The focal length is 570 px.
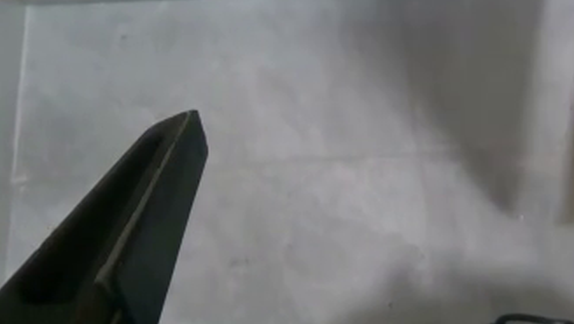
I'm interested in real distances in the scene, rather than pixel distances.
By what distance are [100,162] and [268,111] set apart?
0.224m

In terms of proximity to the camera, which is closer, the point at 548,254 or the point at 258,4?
the point at 548,254

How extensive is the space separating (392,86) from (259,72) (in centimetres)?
18.6

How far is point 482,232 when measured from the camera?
73.1 centimetres

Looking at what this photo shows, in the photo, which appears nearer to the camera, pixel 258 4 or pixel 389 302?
pixel 389 302

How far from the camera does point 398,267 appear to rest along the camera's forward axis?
724 mm

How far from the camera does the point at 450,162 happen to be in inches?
29.81

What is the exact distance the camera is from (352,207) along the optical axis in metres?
0.748

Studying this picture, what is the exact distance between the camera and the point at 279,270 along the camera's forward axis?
73.1 centimetres

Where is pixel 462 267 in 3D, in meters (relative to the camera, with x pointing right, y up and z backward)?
(0.226, -0.137, -0.720)

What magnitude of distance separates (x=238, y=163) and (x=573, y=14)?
0.538 metres

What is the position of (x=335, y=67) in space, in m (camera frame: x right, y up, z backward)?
(0.068, 0.132, -0.808)

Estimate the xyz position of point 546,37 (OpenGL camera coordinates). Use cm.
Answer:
(38.2, 18.3, -80.1)

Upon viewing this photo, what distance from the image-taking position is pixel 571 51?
789 mm

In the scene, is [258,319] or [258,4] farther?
[258,4]

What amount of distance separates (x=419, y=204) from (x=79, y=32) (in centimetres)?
52.1

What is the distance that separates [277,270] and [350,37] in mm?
342

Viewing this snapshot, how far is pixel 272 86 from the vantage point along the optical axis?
2.633 feet

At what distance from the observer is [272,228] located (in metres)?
0.746

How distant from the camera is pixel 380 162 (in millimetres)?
762

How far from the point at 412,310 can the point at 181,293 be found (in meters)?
0.285
